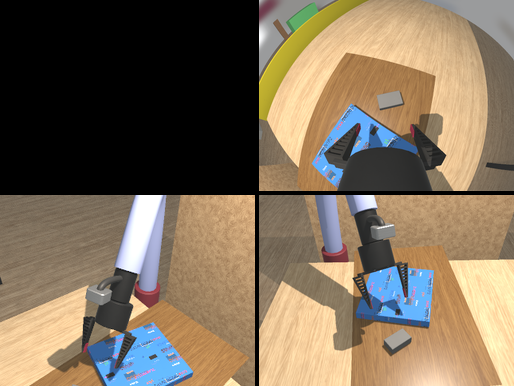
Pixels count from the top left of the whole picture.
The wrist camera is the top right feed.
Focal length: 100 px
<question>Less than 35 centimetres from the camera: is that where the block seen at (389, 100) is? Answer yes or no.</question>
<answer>yes</answer>
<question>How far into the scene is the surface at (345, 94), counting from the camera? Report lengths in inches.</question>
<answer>10.6 inches</answer>
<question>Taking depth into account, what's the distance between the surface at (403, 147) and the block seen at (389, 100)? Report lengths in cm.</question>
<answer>11.4 centimetres</answer>
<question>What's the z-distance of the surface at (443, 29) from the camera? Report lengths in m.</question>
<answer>0.402 metres</answer>
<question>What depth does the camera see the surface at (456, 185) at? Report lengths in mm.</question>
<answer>161 millimetres</answer>
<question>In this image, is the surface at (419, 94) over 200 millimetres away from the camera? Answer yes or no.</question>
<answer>yes</answer>
